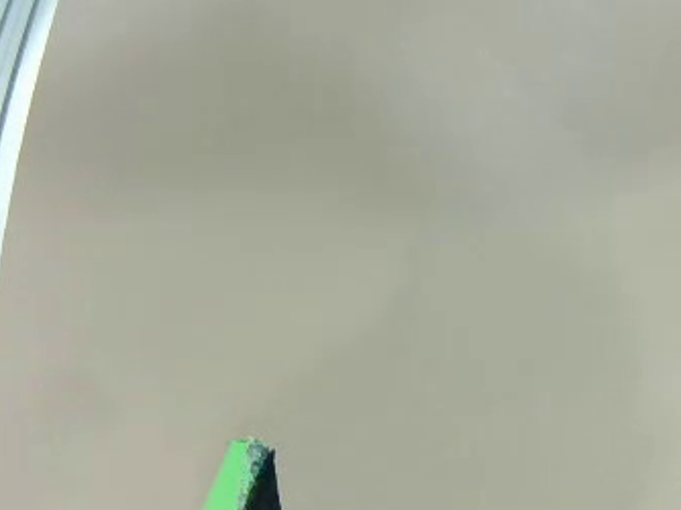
For the surface at (268, 56) and the surface at (227, 433), which is farther from the camera?
the surface at (268, 56)
Looking at this photo, what's the depth of the bare tan tabletop at (414, 223)?
about 0.395 m
What's the depth of the surface at (433, 374) in this frame?
about 0.347 m
Does the surface at (129, 13) lie farther from the camera than the surface at (304, 288)? Yes or no?
yes
Quick one: the surface at (335, 276) nearer the lens than the surface at (19, 58)? Yes or no?
yes
Measure the straight-line distance from the surface at (304, 288) to the bare tan tabletop at (414, 223).
about 0.073 m
